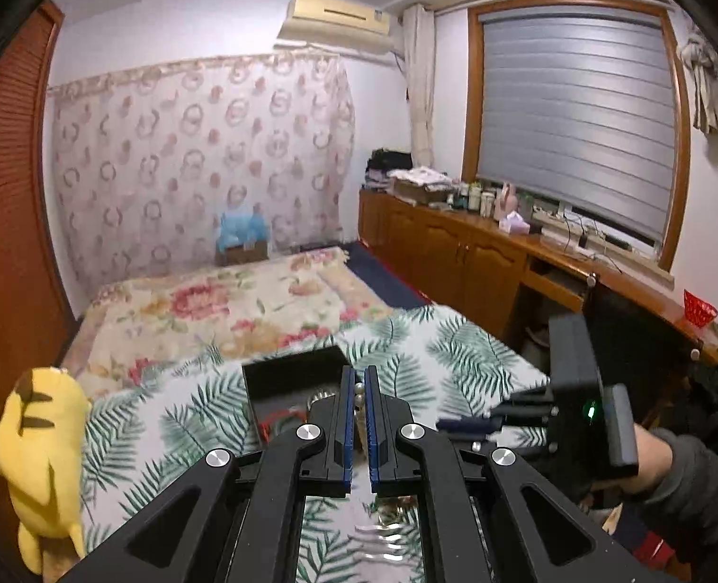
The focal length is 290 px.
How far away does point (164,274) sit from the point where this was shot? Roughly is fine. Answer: 178 cm
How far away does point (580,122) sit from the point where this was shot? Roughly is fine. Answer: 108 cm
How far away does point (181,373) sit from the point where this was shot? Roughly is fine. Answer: 67 cm
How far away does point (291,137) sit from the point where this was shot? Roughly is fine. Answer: 187 cm
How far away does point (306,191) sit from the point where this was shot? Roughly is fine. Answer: 210 cm
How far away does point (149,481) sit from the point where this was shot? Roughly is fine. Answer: 21 cm
